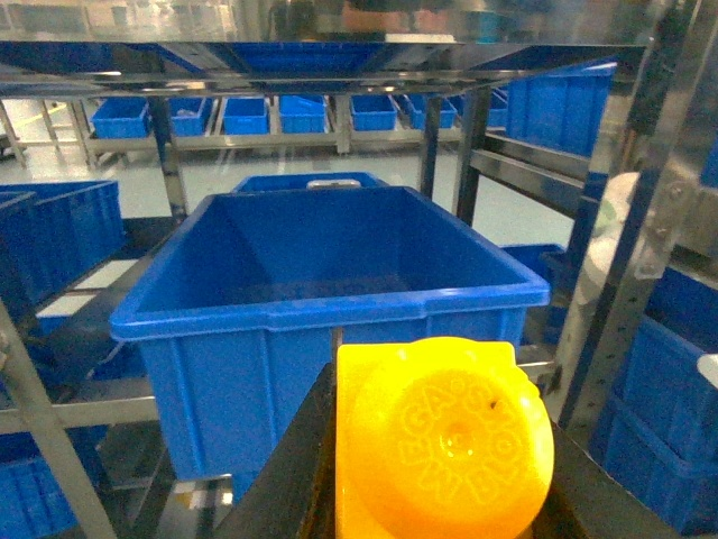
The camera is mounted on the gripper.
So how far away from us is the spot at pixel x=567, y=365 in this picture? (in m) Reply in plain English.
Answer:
The depth is 0.610 m.
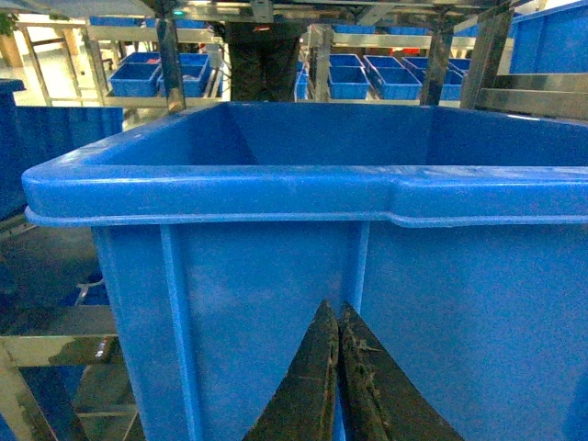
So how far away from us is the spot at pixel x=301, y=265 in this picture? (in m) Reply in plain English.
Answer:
The depth is 0.144 m.
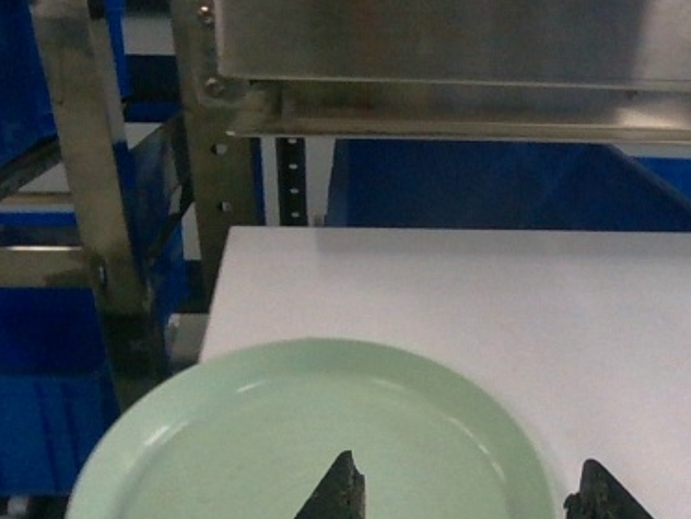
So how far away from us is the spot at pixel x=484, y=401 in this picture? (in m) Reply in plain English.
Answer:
The depth is 0.324 m.
